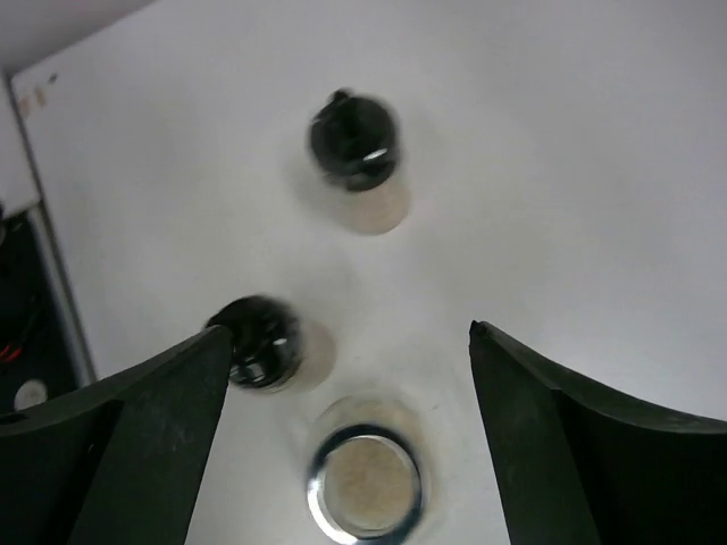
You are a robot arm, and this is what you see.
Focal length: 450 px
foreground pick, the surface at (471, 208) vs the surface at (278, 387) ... The surface at (278, 387)
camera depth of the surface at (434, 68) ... 0.430 m
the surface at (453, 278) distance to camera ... 0.372 m
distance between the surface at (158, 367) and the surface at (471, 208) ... 0.325 m
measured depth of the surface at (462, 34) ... 0.436 m
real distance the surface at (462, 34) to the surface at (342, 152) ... 0.241 m
